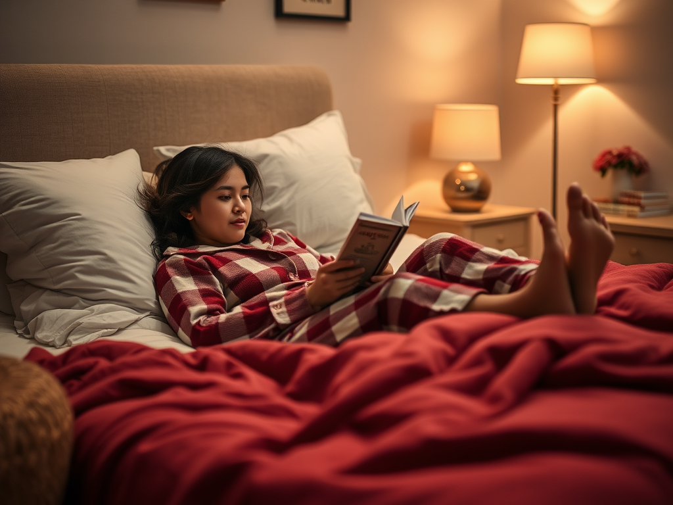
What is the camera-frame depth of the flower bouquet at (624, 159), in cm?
295.5
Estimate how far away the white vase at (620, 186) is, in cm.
297.5
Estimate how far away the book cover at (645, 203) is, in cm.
286.1
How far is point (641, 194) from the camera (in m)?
2.867
